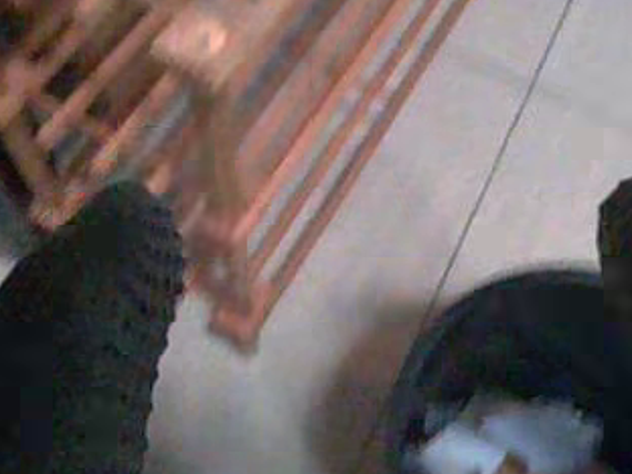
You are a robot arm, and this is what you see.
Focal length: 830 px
Looking at the spot at pixel (3, 144) and the spot at pixel (270, 19), the one further back is the spot at pixel (3, 144).
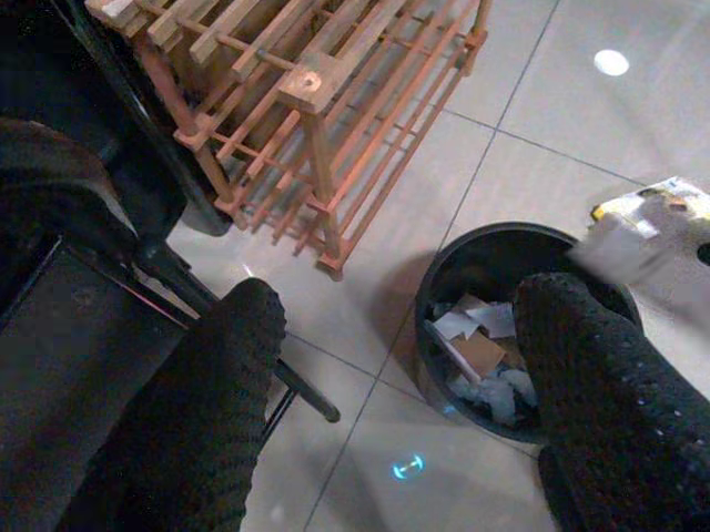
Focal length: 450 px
Looking at the spot at pixel (364, 382) and the spot at pixel (71, 30), the one further back is the spot at pixel (364, 382).
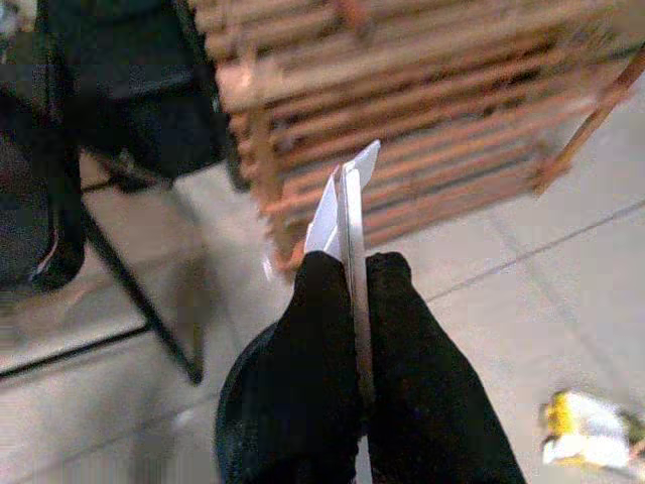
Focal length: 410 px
Looking at the spot at pixel (11, 246) and the spot at pixel (518, 378), the one further back is the spot at pixel (518, 378).
